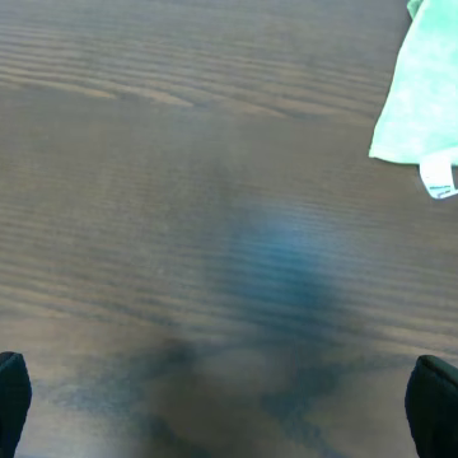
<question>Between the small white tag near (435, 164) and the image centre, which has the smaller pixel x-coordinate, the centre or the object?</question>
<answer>The centre.</answer>
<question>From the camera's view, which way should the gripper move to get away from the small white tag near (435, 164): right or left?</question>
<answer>Left.</answer>
